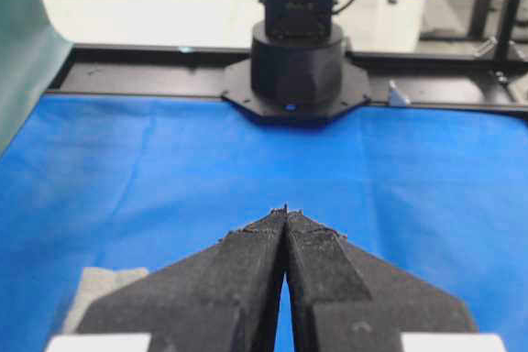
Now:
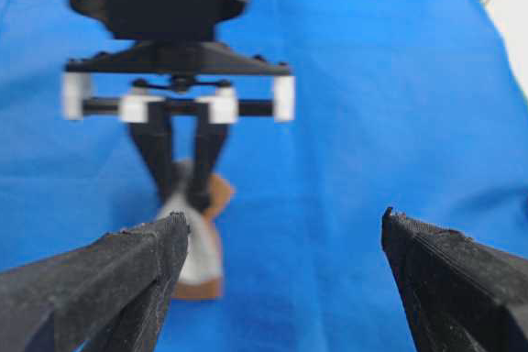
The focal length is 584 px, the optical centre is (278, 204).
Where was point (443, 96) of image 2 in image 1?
[519, 224]
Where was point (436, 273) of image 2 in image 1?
on the gripper
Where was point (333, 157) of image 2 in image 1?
[418, 273]
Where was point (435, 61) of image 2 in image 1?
[510, 195]
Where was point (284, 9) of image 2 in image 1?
[369, 154]
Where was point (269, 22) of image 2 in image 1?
[356, 164]
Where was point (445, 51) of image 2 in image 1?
[518, 187]
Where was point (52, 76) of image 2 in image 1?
[173, 204]
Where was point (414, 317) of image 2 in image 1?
on the gripper
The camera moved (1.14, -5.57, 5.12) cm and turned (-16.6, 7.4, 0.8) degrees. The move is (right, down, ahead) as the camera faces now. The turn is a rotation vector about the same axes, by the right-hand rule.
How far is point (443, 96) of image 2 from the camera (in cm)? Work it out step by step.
Same point in image 1: (519, 224)
Lens distortion: small
Corrected for the turn = (519, 224) rotated by (16.6, -7.4, -0.8) degrees = (440, 51)
Disparity in y = 51 - 96 = -45 px
Pixels from centre = 51 - 204 = -153 px
Depth = (focal length * move down - pixels from centre * move ahead) / disparity = (584 * (-5.57) - (-153) * 5.12) / (-45) = (-3252.88 - (-783.36)) / (-45) = -2469.52 / (-45) = 54.9 cm
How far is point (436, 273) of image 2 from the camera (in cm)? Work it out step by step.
Same point in image 1: it moves with the camera, so can't triangulate
Estimated depth: about 12.2 cm
